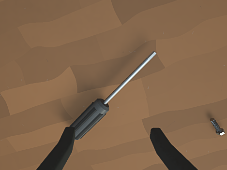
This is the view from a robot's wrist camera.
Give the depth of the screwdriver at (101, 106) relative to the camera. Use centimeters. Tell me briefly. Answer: The depth of the screwdriver at (101, 106) is 20.5 cm.
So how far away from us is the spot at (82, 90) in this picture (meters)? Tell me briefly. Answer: The spot at (82, 90) lies at roughly 0.218 m from the camera.
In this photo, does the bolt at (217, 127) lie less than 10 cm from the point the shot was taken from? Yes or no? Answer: no
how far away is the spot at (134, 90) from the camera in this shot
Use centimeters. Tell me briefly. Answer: The spot at (134, 90) sits 22.2 cm from the camera.
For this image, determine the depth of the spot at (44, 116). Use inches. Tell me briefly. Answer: The spot at (44, 116) has a depth from the camera of 9.0 in.
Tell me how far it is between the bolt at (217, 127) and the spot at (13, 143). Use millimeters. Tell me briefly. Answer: Going straight from the bolt at (217, 127) to the spot at (13, 143) covers 290 mm.
